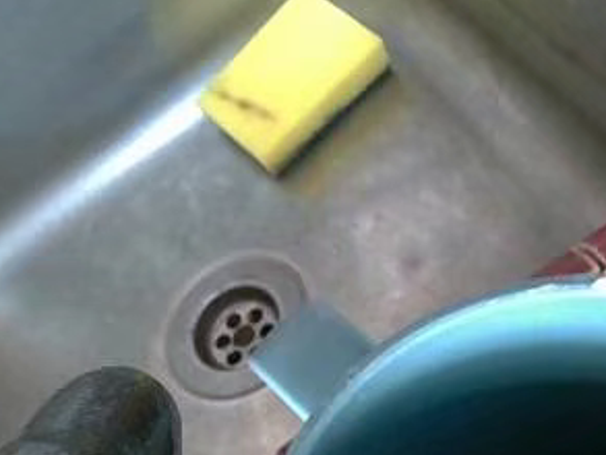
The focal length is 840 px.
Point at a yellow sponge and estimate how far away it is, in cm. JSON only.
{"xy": [305, 67], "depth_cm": 45.6}
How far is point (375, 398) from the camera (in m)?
0.109
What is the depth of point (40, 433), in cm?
8.3
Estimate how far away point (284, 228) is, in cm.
45.8
